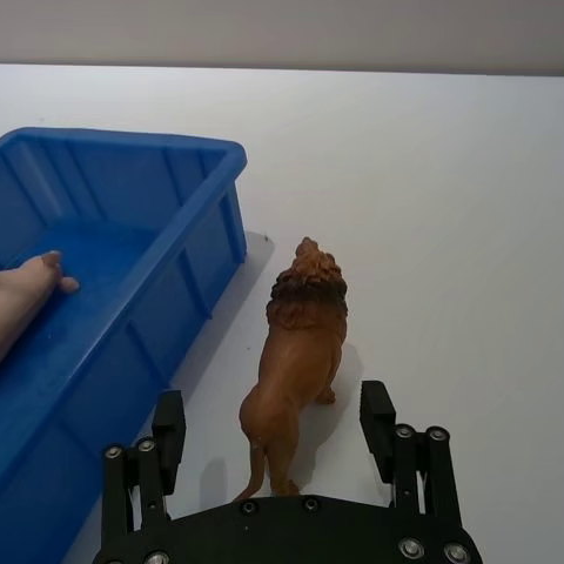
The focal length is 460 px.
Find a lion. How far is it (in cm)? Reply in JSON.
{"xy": [306, 310], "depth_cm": 18.8}
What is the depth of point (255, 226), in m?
0.317
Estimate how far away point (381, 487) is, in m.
0.189
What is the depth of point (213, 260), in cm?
25.3
